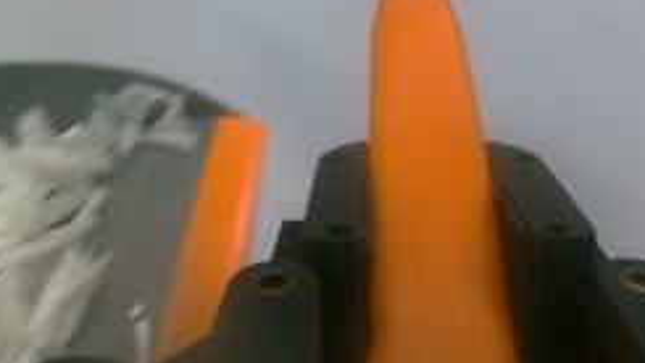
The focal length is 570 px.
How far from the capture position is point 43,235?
0.596 feet

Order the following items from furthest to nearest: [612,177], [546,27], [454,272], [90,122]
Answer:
[546,27] → [90,122] → [612,177] → [454,272]

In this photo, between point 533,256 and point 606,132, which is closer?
point 533,256

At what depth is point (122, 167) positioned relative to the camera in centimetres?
19.8

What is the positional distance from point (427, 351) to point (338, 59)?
166mm

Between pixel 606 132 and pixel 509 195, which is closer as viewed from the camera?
pixel 509 195

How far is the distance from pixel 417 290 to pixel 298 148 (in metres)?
0.12

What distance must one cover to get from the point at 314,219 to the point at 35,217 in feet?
0.44

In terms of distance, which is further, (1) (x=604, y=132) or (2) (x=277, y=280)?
(1) (x=604, y=132)

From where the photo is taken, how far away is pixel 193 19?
25.2 centimetres

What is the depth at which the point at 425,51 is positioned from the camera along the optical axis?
144mm

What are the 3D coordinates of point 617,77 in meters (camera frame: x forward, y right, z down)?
(0.212, 0.115, -0.041)

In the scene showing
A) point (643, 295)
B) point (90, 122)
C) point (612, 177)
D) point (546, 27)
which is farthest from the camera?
point (546, 27)

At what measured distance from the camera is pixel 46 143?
0.21 m

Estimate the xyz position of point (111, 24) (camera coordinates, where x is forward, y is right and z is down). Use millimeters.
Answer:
(252, -90, -68)

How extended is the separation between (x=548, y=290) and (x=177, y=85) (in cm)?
17.9

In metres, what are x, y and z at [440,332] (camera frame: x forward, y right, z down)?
(0.081, 0.017, 0.021)

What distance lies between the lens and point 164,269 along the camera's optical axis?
0.563 feet

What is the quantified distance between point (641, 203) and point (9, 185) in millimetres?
204

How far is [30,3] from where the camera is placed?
265 mm

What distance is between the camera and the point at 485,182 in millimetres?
101

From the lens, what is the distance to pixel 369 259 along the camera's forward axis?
0.09 meters
